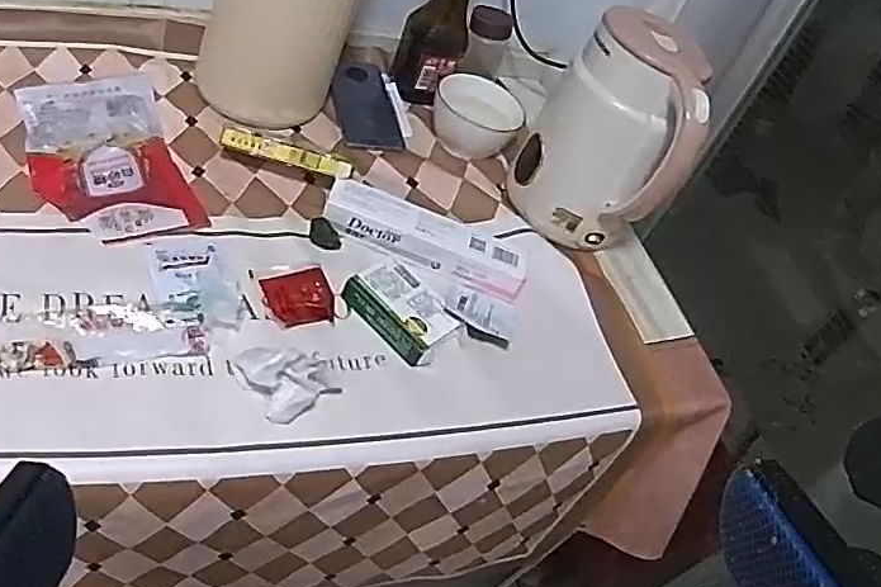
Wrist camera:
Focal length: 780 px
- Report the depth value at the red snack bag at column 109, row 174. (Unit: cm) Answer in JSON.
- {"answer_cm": 71.9}
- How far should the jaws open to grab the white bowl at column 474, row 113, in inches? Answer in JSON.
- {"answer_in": 4.1}
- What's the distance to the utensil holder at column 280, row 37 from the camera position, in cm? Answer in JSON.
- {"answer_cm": 77.3}
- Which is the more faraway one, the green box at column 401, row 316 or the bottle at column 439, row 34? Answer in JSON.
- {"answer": "bottle"}
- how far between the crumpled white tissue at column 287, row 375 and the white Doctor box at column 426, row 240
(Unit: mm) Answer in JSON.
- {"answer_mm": 216}
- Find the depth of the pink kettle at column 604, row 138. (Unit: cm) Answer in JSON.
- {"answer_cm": 77.5}
